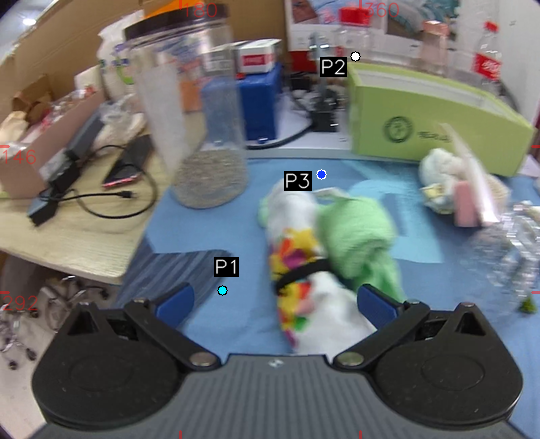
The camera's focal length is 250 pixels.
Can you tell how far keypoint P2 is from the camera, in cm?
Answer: 33.4
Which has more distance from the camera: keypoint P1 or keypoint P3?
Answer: keypoint P3
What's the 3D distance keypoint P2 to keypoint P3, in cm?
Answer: 23.7
